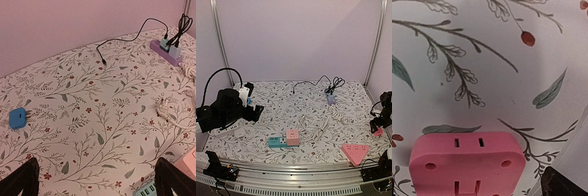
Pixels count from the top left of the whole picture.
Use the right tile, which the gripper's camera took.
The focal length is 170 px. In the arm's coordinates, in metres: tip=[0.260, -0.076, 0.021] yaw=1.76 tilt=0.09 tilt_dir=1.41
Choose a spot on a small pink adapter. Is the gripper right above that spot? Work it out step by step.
Small pink adapter: pixel (466, 166)
Going straight down, the gripper lands at: (467, 180)
Gap right in the image ~ -0.001 m
Gap up in the image ~ 0.016 m
Image right, in the arm's axes = (cos(yaw), sin(yaw)) = (cos(1.76), sin(1.76)) = (-0.188, 0.982)
Image up, in the arm's axes = (-sin(yaw), cos(yaw)) = (-0.982, -0.188)
Move = gap right * image right + gap up * image up = -0.001 * (-0.188, 0.982) + 0.016 * (-0.982, -0.188) = (-0.016, -0.004) m
Target = tip + move = (0.260, -0.076) + (-0.016, -0.004) = (0.244, -0.080) m
Length of the move = sqrt((-0.016)**2 + (-0.004)**2) = 0.016 m
Lined up (within 0.02 m)? 0.016 < 0.02, so yes
